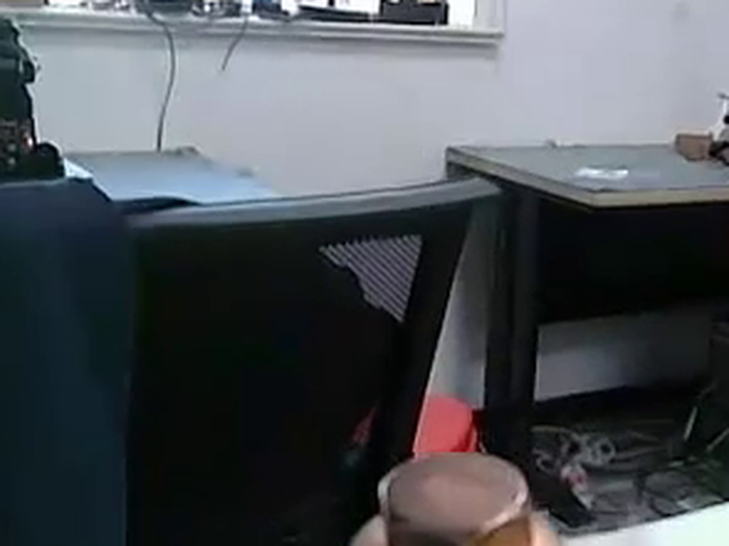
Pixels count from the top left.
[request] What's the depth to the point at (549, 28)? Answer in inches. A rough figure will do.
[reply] It's roughly 102 inches from the lens.
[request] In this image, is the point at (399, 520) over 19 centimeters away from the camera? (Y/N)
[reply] N
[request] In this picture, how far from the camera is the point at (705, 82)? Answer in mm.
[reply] The depth is 2736 millimeters.
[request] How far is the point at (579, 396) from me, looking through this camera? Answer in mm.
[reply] The depth is 2643 millimeters.
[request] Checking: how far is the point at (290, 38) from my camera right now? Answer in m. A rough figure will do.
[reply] About 2.41 meters from the camera.
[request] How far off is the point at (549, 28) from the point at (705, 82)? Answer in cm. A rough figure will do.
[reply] Around 46 centimeters.
